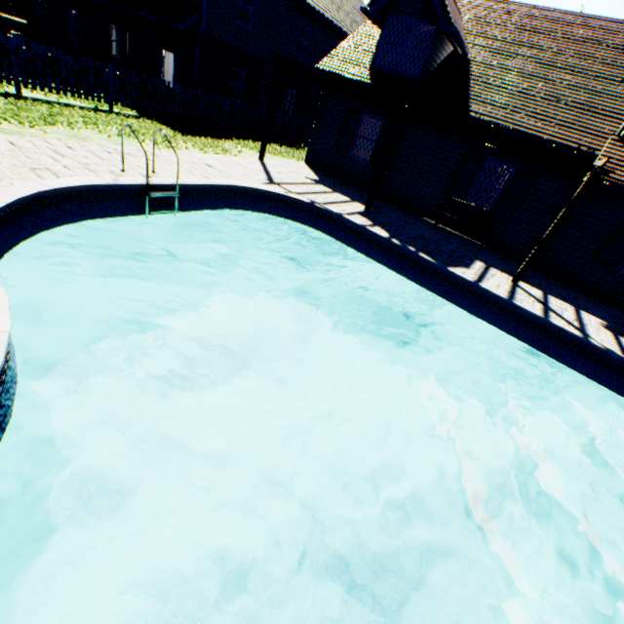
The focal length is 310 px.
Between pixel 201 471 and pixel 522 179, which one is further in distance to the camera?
pixel 522 179

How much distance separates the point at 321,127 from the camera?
13.4m

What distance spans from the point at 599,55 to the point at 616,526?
1428cm

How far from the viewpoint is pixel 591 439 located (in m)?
6.07

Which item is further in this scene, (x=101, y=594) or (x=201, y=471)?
(x=201, y=471)

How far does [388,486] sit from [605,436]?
4594 millimetres

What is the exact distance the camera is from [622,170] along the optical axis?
8258mm

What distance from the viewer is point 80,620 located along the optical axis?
3.16 m

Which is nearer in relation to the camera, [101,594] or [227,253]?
[101,594]

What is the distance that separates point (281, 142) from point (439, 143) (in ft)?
27.8

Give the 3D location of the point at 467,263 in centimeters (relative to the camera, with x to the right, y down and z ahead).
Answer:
(434, -135, 870)

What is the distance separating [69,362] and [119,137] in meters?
6.83

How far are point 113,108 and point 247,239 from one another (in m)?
7.85

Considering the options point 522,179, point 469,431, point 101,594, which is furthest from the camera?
point 522,179

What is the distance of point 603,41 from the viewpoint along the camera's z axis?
1089cm

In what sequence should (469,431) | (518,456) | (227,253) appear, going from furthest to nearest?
(227,253)
(469,431)
(518,456)

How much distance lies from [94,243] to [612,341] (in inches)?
446

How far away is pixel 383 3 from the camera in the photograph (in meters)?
10.5

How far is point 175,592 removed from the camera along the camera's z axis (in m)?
3.52

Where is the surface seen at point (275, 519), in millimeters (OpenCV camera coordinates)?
(-518, 2934, 4418)

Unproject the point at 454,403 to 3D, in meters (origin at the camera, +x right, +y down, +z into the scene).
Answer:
(3.32, 2.12, 7.26)

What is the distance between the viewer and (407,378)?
7852mm

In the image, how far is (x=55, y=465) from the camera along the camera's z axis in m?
4.16
